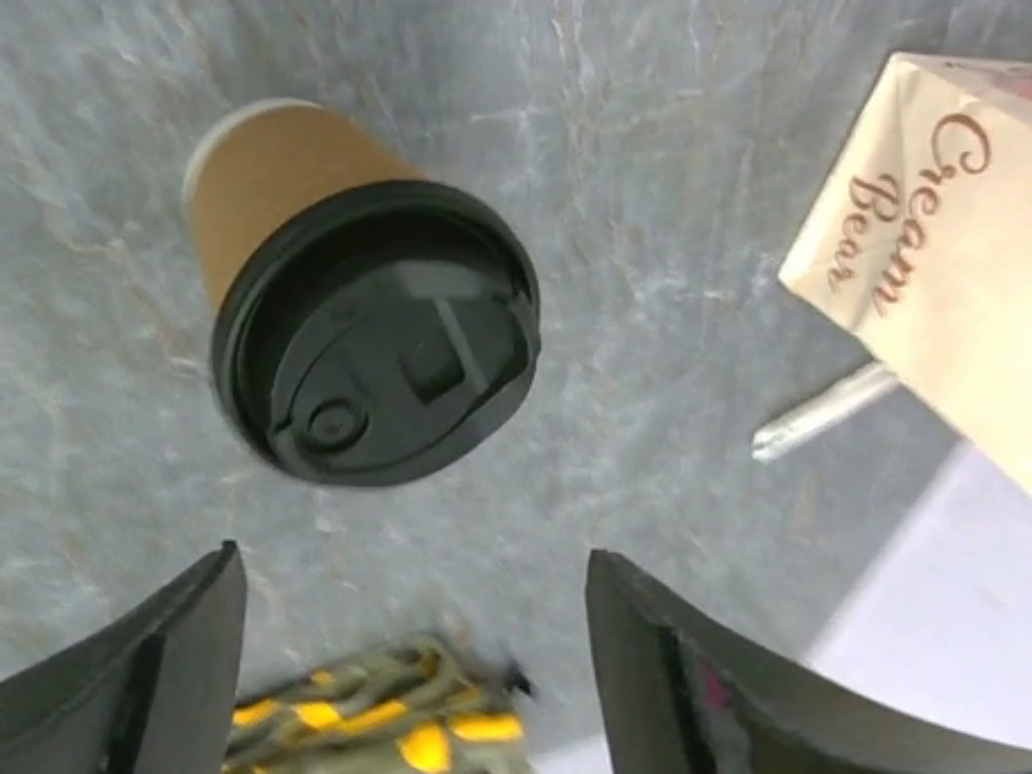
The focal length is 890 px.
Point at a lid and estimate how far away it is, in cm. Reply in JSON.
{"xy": [376, 333], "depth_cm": 21.0}
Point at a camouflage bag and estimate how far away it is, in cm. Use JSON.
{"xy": [356, 768], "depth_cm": 52.3}
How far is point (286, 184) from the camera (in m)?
0.220
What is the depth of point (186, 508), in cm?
37.7
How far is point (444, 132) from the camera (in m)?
0.308
